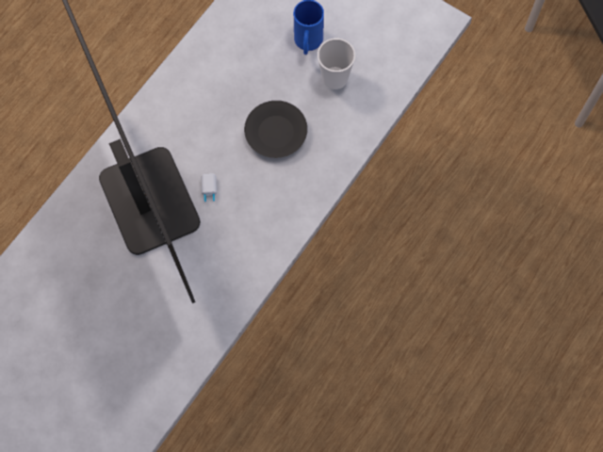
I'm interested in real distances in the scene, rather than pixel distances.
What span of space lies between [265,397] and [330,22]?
1.181m

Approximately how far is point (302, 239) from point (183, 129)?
0.379m

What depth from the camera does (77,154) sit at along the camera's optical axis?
10.648 feet

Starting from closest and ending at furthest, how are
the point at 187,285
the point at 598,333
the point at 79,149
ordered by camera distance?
the point at 187,285, the point at 598,333, the point at 79,149

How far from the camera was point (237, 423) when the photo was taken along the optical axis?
9.687 feet

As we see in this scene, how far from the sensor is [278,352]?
3023mm

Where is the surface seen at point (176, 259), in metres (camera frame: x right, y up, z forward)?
(-0.215, -0.058, 1.728)

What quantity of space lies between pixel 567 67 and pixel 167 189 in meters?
1.697

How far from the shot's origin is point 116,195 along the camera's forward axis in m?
2.206

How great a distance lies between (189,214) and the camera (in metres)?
2.190

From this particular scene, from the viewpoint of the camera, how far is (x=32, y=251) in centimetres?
217.4

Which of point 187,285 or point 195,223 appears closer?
point 187,285

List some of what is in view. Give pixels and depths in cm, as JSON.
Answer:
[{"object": "monitor", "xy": [158, 181], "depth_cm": 221.7}, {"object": "cup", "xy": [335, 60], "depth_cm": 229.4}]

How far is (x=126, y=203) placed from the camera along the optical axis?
86.60 inches

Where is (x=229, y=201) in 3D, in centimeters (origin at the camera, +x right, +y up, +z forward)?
(-15.9, 5.3, 221.0)

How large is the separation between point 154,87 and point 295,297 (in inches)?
39.22

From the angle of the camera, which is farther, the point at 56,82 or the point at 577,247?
the point at 56,82

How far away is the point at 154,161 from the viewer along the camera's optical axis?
7.326 ft
